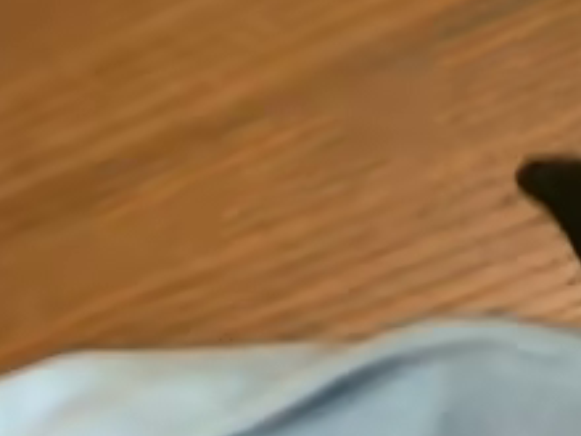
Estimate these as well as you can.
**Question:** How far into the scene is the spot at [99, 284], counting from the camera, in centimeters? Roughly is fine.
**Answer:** Its depth is about 19cm.

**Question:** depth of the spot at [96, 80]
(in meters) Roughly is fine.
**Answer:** That's 0.21m.

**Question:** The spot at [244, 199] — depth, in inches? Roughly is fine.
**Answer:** I'd say 7in.

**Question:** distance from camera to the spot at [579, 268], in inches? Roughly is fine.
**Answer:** Its depth is about 6in.

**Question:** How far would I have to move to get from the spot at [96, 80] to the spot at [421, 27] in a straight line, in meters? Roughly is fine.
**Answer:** I get 0.08m.

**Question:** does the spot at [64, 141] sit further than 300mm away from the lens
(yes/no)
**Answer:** No.

